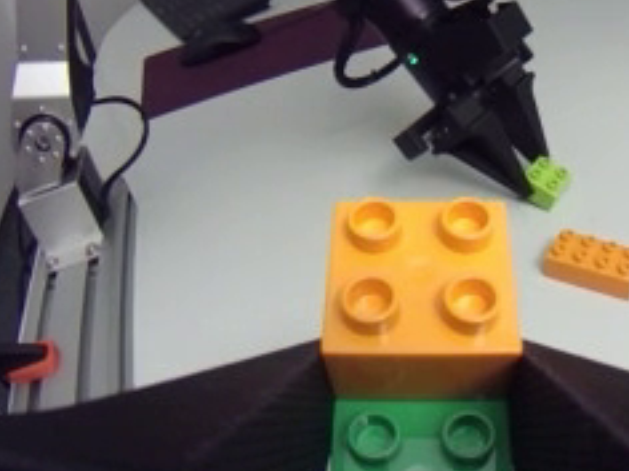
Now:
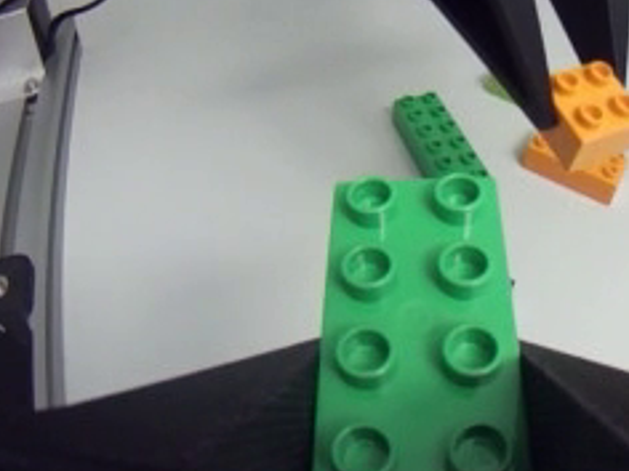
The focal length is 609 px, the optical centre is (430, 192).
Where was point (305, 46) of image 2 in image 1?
[338, 182]
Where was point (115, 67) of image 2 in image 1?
[169, 215]
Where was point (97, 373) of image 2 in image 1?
out of view
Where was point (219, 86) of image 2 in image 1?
[264, 230]
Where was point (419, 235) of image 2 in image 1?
moved
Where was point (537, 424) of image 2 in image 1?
on the gripper
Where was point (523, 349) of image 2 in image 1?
on the gripper
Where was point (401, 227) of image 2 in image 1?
moved
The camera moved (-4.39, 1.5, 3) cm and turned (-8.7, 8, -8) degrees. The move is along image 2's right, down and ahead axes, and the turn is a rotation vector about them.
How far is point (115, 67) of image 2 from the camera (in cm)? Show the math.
In image 1: (169, 215)
Lens distortion: too large to triangulate
Depth: about 44.7 cm
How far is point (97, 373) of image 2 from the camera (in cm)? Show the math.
In image 1: out of view, so can't triangulate
Depth: about 26.4 cm
